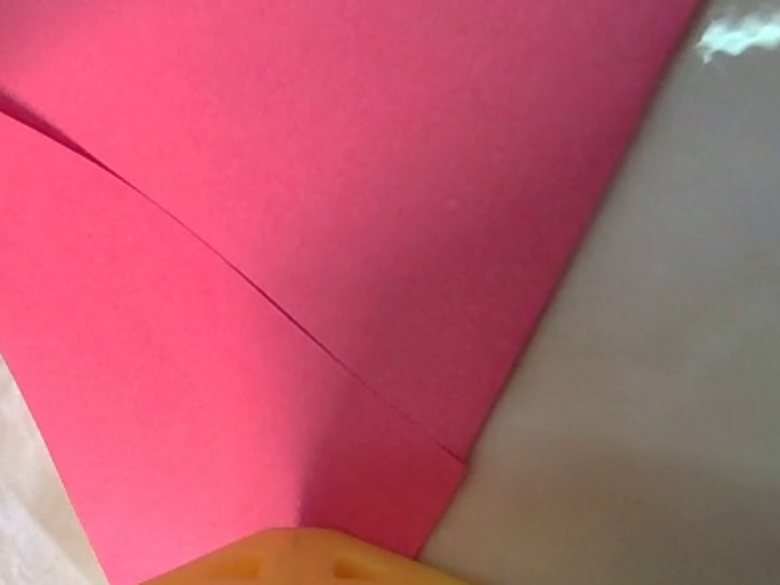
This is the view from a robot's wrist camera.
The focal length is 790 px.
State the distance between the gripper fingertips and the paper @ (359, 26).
~2.5 inches
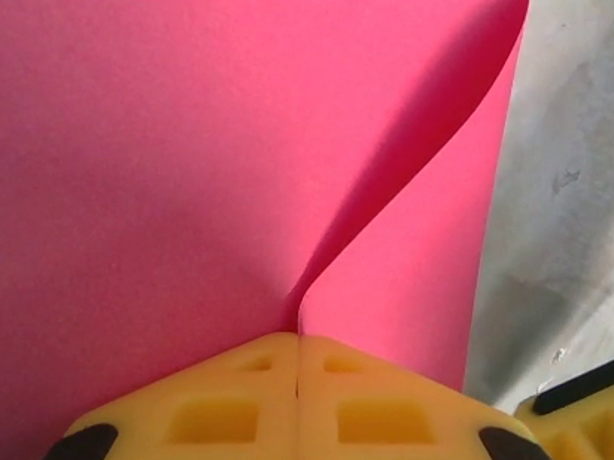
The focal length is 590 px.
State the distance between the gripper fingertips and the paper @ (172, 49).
~2.2 inches
